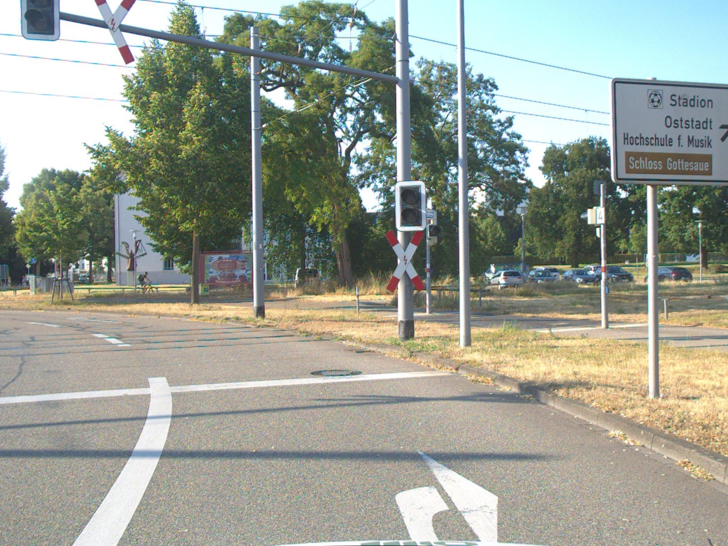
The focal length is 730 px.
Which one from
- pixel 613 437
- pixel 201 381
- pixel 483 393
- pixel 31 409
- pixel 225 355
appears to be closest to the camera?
pixel 613 437

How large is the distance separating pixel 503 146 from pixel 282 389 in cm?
3475

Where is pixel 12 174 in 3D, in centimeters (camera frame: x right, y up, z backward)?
(-2490, 664, -5249)

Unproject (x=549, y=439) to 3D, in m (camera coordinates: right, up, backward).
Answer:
(1.69, -1.44, -6.65)

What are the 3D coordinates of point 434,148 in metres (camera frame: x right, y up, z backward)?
(3.74, 6.31, -39.03)

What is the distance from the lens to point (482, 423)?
7310 millimetres

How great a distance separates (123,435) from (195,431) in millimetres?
674

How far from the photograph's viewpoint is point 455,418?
7.65m

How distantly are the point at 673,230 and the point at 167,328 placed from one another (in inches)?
2676

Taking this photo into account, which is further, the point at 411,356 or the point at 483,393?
the point at 411,356

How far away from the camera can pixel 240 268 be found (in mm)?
41332

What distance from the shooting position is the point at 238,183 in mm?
28064

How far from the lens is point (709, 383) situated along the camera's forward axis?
9.12 metres

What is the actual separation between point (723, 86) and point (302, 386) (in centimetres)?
626

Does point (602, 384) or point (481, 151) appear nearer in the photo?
point (602, 384)

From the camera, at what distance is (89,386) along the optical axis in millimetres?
9980

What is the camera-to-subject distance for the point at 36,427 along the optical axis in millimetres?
7456

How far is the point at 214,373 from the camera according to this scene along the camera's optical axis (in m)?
11.3

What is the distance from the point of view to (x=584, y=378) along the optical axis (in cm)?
935

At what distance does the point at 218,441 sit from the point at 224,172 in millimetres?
21327

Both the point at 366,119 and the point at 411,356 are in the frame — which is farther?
the point at 366,119

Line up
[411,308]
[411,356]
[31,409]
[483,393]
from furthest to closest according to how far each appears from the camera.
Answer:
[411,308] > [411,356] > [483,393] > [31,409]

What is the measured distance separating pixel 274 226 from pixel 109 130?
14.4 metres
